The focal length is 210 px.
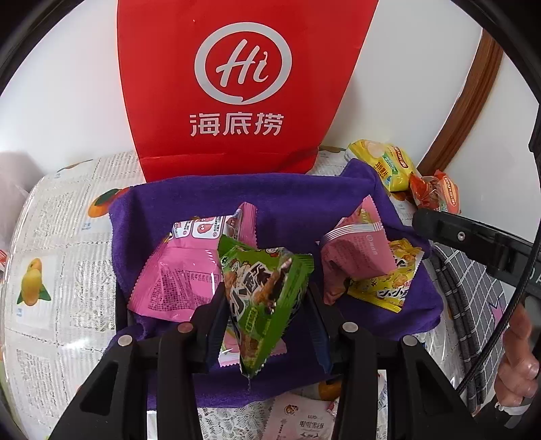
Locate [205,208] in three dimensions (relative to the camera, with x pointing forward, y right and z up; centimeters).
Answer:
(21.7, -6.7, 2.9)

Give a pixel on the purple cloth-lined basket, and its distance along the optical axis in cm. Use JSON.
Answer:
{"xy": [271, 196], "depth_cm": 24.1}

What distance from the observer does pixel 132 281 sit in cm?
14.6

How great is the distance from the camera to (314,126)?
0.21 meters

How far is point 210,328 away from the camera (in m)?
0.08

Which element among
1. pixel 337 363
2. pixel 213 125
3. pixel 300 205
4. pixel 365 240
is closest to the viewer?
pixel 337 363

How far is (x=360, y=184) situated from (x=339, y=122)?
0.526 ft

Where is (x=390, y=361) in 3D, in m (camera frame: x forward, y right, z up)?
(0.061, 0.050, -0.051)

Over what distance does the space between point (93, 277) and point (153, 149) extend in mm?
155

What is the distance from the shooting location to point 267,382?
0.12 meters

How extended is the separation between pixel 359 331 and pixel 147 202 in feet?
0.71

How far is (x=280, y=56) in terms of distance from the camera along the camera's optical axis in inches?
5.16

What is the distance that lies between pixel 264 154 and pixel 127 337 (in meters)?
0.22

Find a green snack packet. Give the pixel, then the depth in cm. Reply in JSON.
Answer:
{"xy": [264, 291], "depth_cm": 8.4}

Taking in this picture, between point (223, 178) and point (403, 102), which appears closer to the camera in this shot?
point (223, 178)

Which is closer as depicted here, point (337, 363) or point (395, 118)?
point (337, 363)

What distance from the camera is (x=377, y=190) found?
265 millimetres

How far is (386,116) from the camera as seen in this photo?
1.106 ft

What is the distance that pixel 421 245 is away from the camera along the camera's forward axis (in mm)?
217

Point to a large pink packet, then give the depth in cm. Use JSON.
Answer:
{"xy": [183, 271], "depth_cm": 13.3}
